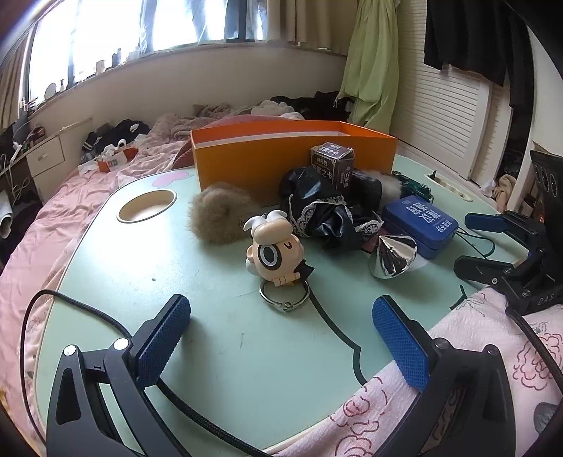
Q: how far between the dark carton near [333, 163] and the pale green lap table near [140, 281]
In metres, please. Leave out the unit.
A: 0.172
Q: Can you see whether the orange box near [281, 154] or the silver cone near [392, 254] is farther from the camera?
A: orange box
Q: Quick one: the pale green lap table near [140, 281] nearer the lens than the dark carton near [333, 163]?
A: Yes
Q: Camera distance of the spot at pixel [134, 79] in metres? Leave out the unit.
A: 0.863
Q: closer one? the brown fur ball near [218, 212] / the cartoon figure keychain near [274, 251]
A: cartoon figure keychain
